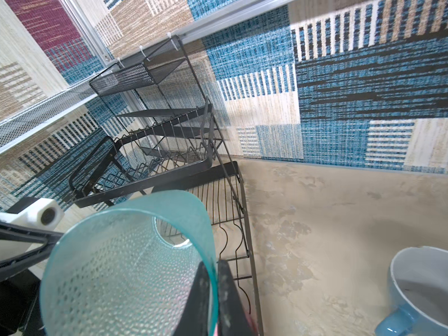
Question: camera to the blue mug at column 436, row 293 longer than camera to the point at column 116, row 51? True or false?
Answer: false

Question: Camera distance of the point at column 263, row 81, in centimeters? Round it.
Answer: ~48 cm

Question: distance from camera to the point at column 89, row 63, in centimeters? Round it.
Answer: ~65 cm

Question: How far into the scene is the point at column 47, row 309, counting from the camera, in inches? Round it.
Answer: ~3 in

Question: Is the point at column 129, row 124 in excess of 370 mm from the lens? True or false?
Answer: true

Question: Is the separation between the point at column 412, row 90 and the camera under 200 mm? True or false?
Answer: false

